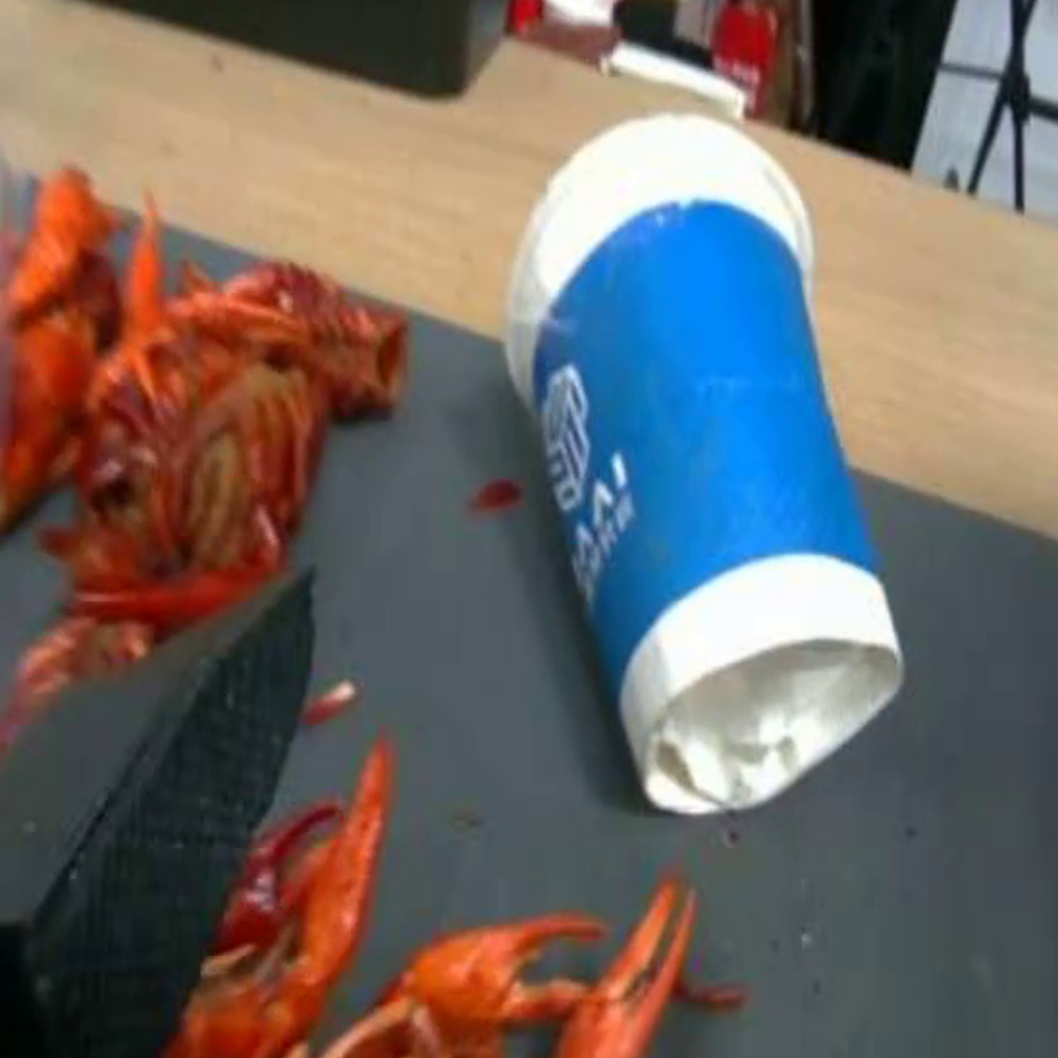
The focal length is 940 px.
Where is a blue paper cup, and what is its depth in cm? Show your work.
Location: (663, 369)
Edges: (554, 493), (835, 434)
Apparent span = √((835 - 554)² + (493 - 434)²) = 287 px
Real span ≈ 7.2 cm
Depth = focal length · real span / apparent span = 940 · 7.2 / 287 = 23.6 cm
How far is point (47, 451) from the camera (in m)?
0.241
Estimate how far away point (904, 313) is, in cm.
41.6
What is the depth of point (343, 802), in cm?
21.5
